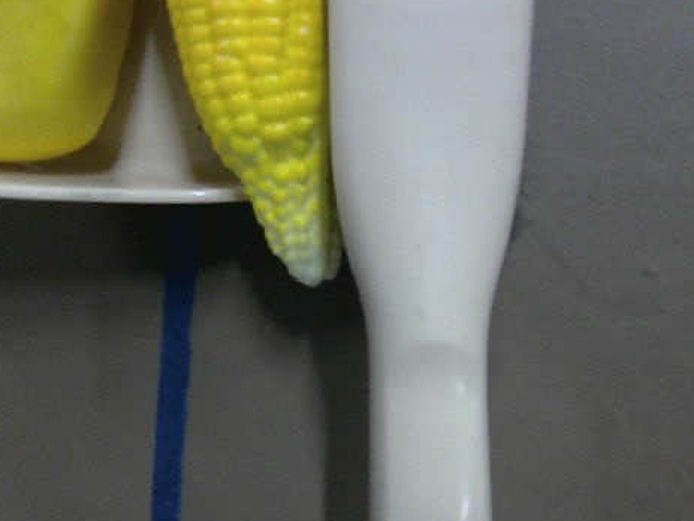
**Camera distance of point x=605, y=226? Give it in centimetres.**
18.0 centimetres.

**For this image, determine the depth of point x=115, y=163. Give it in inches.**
7.6 inches.

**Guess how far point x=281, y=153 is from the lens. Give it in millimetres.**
145 millimetres.

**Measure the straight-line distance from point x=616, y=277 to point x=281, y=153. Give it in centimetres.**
9.6 centimetres.

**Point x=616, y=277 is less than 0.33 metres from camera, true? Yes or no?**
Yes.

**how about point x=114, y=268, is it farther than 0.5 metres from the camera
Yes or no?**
No.

